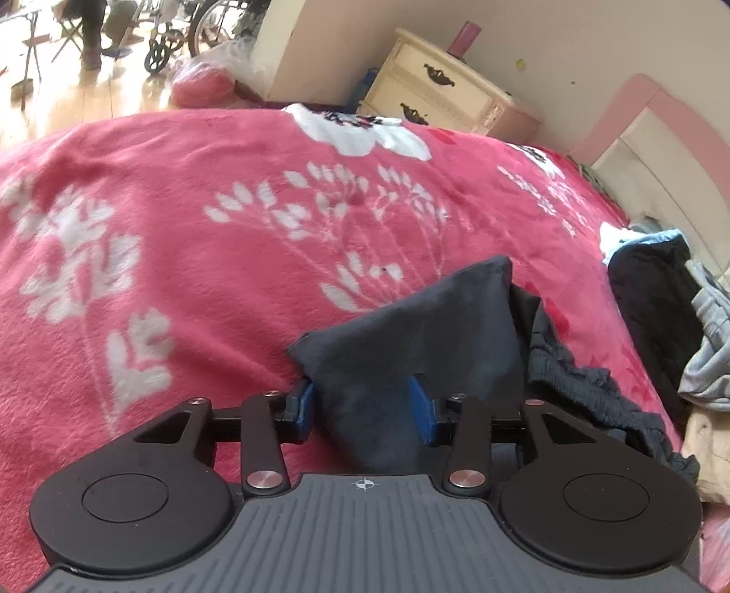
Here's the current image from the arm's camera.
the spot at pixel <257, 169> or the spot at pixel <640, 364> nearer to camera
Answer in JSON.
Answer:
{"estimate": "spot at pixel <257, 169>"}
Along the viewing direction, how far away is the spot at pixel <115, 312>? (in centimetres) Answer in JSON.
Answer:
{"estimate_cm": 12.5}
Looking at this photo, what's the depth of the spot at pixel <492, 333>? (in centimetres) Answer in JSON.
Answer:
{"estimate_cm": 21.0}
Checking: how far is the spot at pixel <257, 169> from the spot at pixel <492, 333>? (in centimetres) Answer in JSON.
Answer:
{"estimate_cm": 19.4}
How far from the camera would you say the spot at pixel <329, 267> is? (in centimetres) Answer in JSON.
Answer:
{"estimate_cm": 20.0}
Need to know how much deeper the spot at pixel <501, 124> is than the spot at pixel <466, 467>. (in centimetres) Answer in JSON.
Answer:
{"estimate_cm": 87.3}
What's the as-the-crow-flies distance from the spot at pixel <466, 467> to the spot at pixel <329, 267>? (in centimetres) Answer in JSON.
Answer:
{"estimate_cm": 15.3}
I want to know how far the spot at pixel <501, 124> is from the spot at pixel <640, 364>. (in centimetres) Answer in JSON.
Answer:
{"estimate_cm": 86.9}
